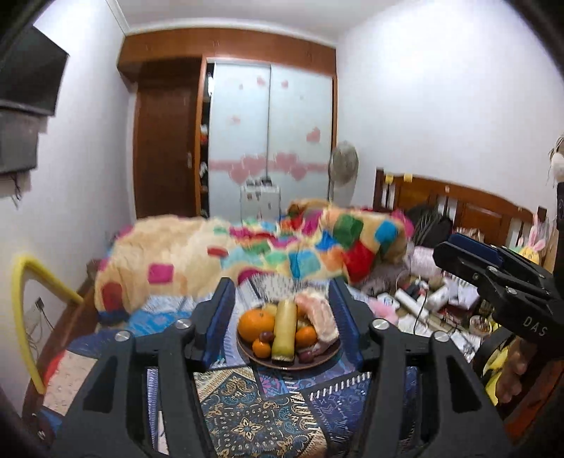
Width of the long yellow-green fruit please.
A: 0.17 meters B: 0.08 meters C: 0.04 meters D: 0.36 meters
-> C
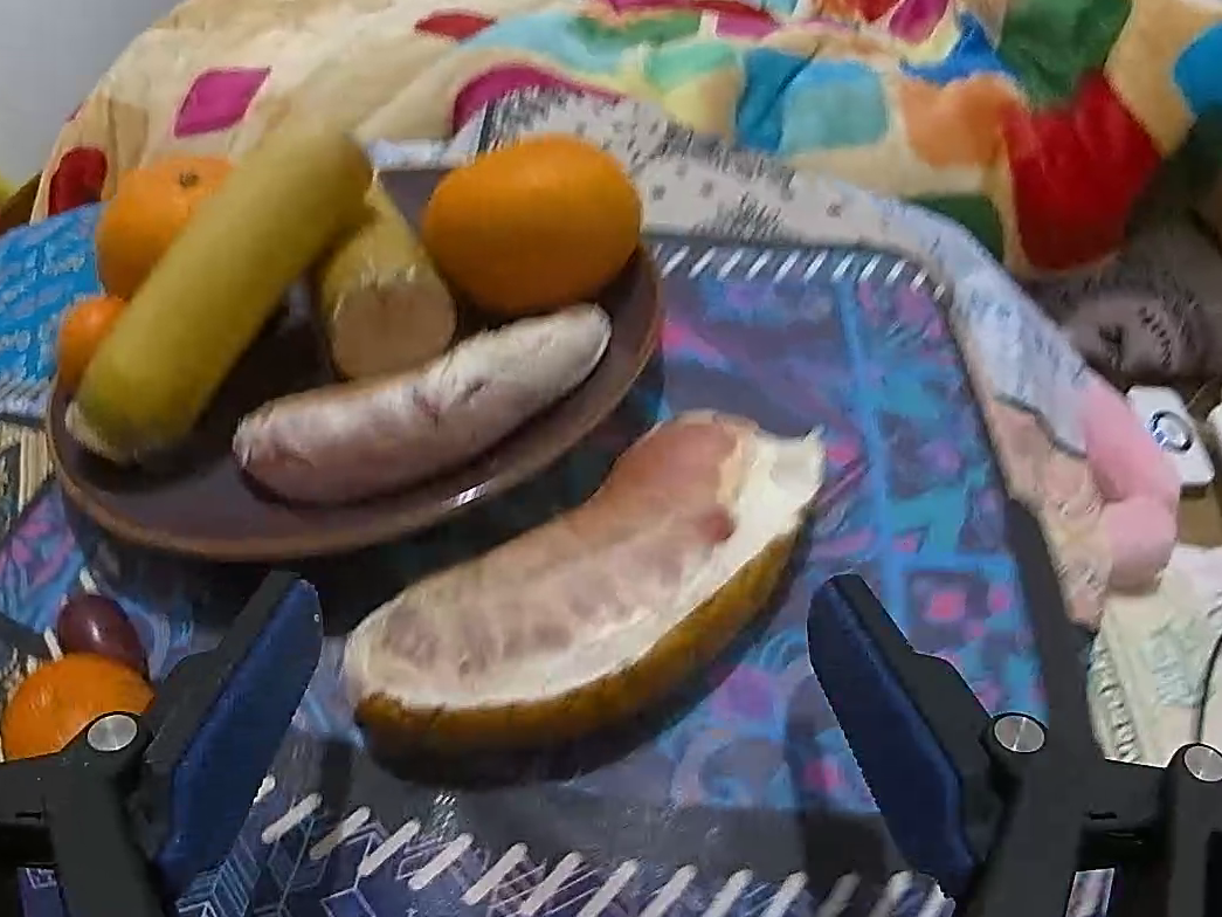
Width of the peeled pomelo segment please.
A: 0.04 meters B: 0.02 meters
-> B
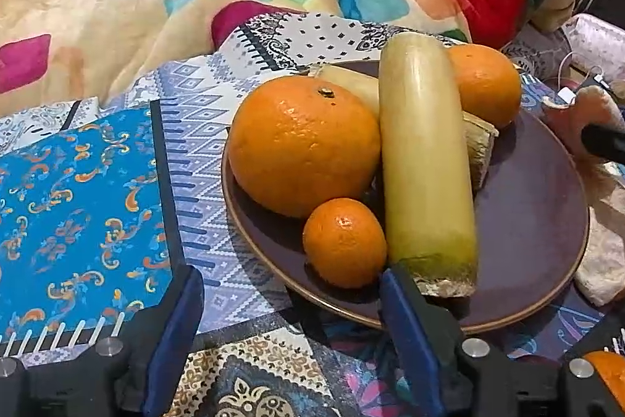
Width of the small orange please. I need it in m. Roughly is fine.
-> 0.03 meters
